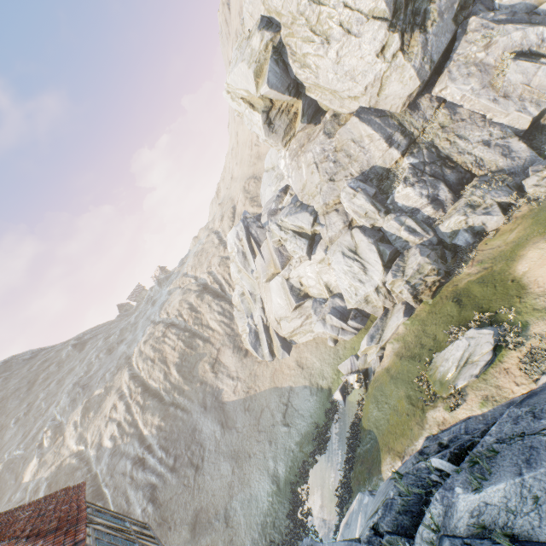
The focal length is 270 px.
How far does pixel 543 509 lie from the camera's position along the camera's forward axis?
277cm

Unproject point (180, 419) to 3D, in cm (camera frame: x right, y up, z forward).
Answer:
(-1061, -1677, 3130)

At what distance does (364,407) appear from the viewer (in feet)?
56.4

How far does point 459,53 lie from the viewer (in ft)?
56.2

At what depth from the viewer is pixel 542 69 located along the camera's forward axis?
1501cm

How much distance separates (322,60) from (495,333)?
68.9 feet

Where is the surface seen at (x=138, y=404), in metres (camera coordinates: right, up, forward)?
(-17.86, -17.52, 36.28)

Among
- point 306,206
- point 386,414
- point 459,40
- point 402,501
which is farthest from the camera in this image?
point 306,206

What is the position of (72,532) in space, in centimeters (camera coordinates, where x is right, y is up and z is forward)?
(-442, -571, 600)

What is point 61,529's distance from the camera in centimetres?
639

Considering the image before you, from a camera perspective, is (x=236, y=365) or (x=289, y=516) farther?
(x=236, y=365)

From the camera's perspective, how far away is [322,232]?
24438 millimetres

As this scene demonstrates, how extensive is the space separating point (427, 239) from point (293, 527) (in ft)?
66.7

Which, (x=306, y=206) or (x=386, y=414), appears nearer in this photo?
(x=386, y=414)

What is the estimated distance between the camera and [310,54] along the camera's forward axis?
802 inches

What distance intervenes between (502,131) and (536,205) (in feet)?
20.4

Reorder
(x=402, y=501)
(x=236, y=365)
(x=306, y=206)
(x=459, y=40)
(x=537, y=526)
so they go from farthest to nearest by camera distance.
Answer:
(x=236, y=365) > (x=306, y=206) > (x=459, y=40) > (x=402, y=501) > (x=537, y=526)

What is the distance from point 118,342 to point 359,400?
59.7 metres

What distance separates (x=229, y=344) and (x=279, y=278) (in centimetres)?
1219

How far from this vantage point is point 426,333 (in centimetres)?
1571

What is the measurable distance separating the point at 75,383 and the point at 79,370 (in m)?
11.0

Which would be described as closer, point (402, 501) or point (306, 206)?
point (402, 501)

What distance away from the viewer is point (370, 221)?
2094 cm
